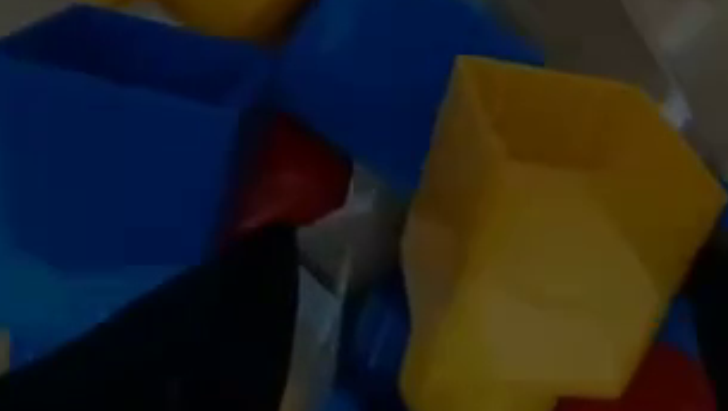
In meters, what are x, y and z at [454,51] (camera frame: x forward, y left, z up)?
(0.118, -0.014, 0.024)

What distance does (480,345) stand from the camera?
0.102 m

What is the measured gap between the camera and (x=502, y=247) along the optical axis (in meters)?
0.095

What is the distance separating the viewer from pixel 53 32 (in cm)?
10.5

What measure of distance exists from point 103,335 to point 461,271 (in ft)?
0.143

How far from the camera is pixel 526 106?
10.4cm

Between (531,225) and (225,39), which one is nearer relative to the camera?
(531,225)

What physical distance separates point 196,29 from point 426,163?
1.56 inches

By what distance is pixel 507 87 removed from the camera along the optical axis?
0.345 feet

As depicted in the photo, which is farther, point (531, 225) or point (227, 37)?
point (227, 37)

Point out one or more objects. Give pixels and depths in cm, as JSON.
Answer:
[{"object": "yellow block", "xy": [488, 170], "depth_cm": 9.4}]

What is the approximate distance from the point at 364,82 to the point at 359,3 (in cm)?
1.2

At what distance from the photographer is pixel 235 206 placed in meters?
0.113

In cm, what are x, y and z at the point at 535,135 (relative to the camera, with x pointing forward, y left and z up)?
(10.3, -2.3, 1.0)

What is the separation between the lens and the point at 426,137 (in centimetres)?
12.3

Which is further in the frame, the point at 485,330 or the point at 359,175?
the point at 359,175

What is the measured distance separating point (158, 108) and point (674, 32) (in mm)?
106

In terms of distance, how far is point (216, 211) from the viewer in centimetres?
10.0
